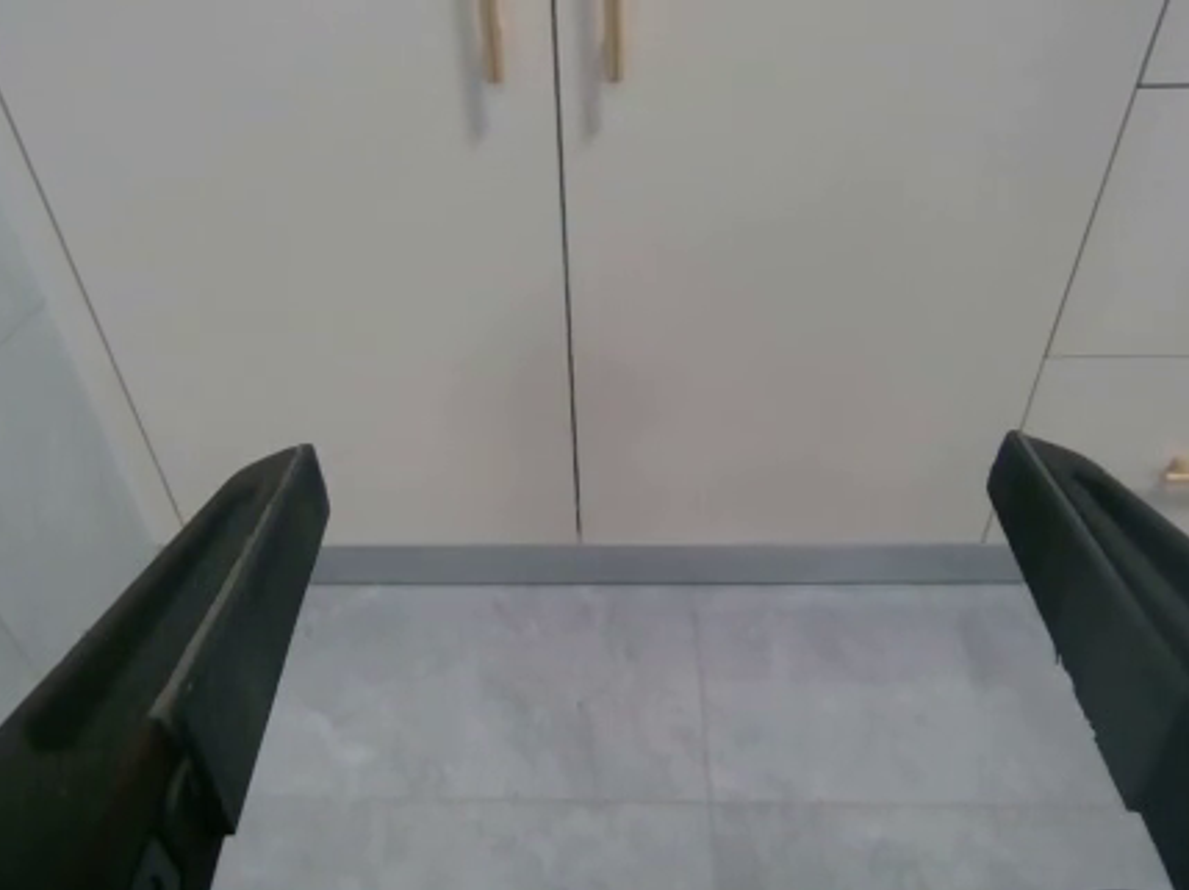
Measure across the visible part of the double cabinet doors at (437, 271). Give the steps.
Real size: about 80.2 cm
Edges: (78, 271), (1068, 271)
Size in the image = 1068 - 78 = 990 px
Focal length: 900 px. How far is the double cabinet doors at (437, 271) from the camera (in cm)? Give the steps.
Depth = focal length * real size / size in the image = 900 * 80.2 / 990 = 72.9 cm
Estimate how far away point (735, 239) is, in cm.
70.7
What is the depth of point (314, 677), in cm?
93.8
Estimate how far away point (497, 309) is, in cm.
74.8
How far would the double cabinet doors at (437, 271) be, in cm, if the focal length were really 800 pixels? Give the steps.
Depth = focal length * real size / size in the image = 800 * 80.2 / 990 = 64.8 cm
